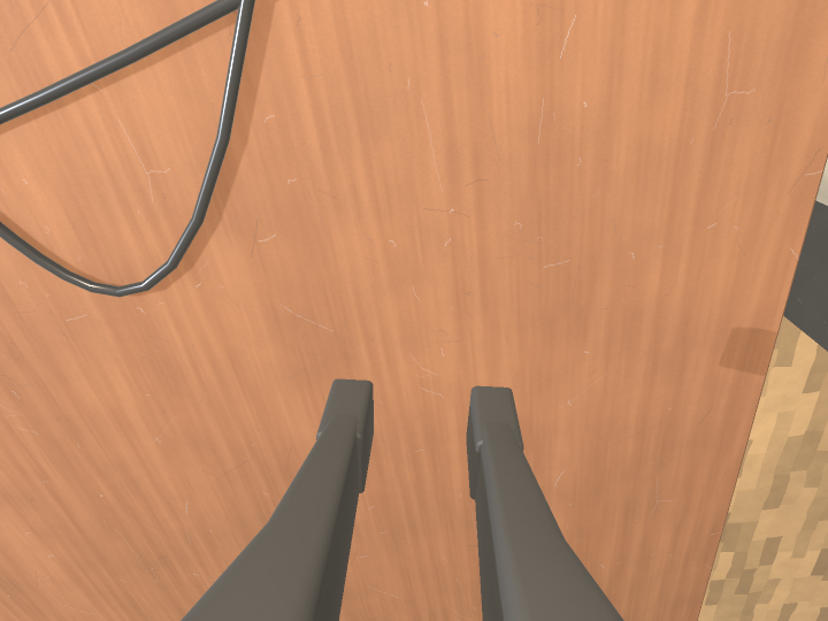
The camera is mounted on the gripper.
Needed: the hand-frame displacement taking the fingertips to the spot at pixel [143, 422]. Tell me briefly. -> Looks like 0.132 m to the left, 0.080 m down and 0.079 m forward.
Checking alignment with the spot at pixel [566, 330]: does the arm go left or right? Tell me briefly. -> It's right for the spot at pixel [566, 330].
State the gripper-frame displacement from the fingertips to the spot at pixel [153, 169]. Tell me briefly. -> Looks like 0.096 m to the left, 0.038 m up and 0.078 m forward.
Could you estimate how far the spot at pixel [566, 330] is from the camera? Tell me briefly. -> 0.202 m, roughly.
